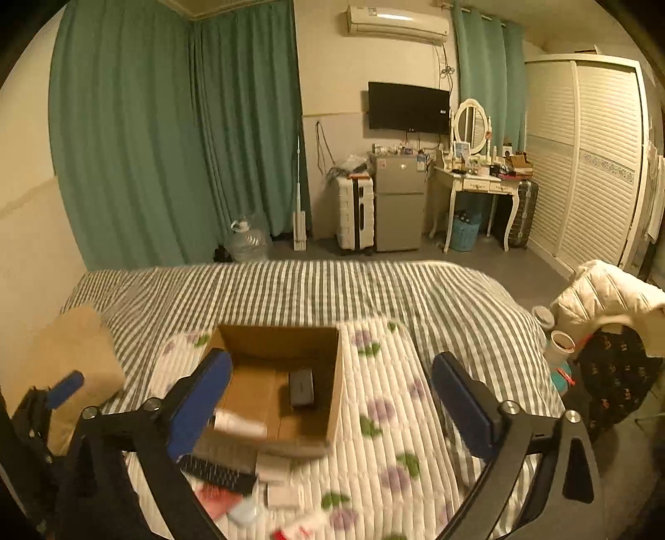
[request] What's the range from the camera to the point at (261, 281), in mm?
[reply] 654
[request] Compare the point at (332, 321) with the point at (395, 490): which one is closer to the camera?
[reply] point at (395, 490)
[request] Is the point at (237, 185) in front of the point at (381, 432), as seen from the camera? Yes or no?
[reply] no
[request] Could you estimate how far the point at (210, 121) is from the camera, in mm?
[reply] 1824
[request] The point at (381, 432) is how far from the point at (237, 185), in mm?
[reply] 2371
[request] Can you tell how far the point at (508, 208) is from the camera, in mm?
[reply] 1922
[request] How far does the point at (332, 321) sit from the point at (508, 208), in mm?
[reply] 2285
